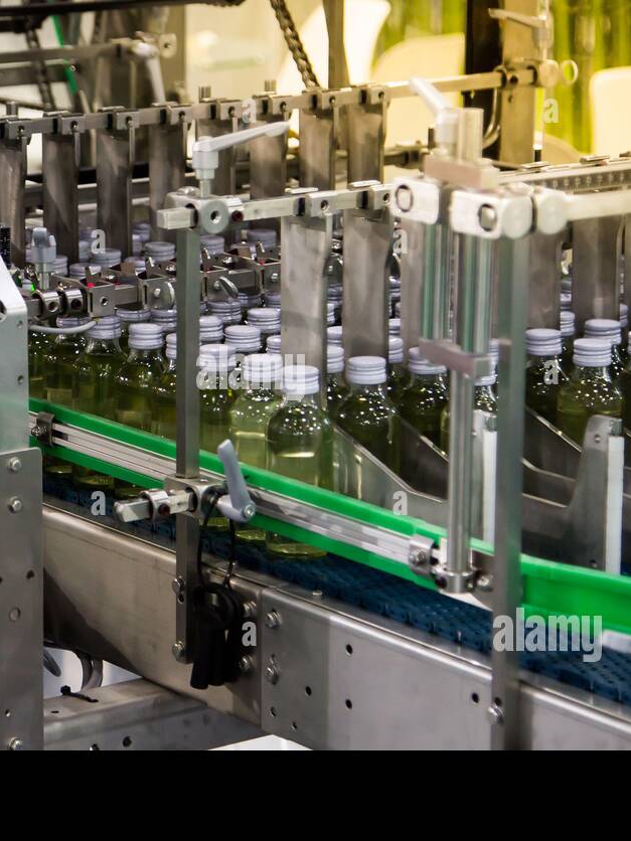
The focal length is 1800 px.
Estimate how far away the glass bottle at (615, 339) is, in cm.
225.4
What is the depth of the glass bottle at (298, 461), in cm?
216.2
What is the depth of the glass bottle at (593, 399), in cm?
223.4
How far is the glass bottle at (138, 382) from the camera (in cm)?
242.2
